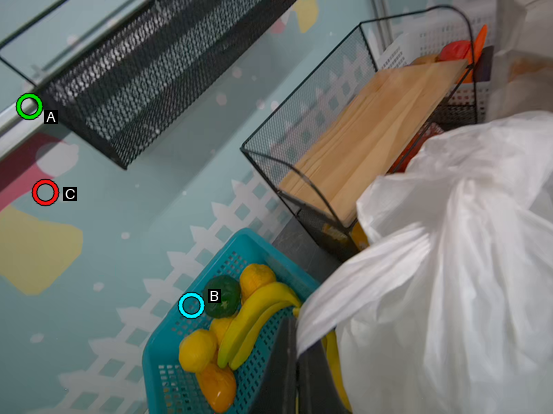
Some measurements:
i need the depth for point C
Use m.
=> 0.362 m.
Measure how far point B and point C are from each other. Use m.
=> 0.269 m.
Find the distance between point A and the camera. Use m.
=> 0.305 m.
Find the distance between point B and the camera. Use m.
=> 0.447 m.
